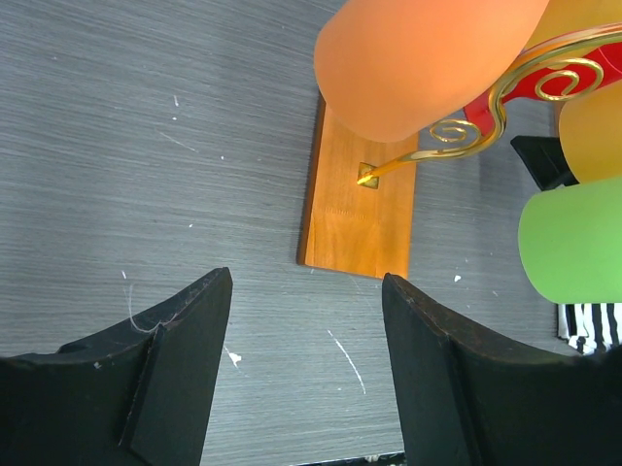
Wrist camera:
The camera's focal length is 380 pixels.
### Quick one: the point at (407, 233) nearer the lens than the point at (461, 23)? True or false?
false

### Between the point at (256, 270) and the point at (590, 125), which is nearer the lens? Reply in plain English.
It's the point at (590, 125).

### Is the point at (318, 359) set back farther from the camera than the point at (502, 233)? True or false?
false

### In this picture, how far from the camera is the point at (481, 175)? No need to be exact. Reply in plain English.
Depth: 50 centimetres.

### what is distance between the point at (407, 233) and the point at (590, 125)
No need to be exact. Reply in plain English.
Estimated: 19 centimetres.

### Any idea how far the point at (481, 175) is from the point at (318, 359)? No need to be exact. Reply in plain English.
32 centimetres

